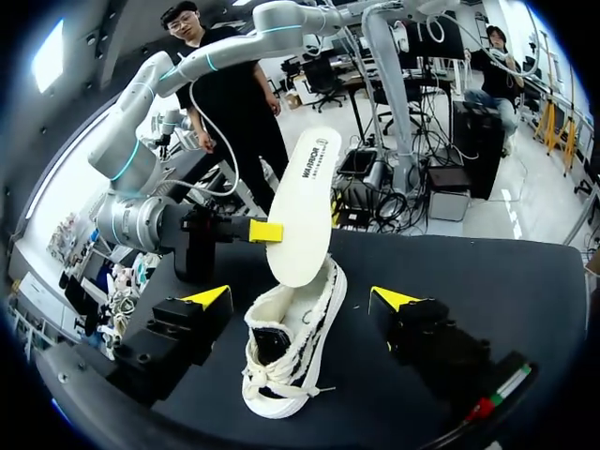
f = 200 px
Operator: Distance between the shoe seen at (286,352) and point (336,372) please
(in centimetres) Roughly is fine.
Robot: Roughly 10 centimetres.
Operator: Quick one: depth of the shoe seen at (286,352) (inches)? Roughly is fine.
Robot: That's 7 inches.
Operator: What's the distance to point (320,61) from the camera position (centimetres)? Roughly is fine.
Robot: Point (320,61) sits about 254 centimetres away.
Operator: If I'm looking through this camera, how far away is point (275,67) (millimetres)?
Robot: Point (275,67) sits about 4471 millimetres away.
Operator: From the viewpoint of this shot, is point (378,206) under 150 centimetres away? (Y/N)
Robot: Y
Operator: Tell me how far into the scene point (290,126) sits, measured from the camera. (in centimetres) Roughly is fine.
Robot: That's 317 centimetres.
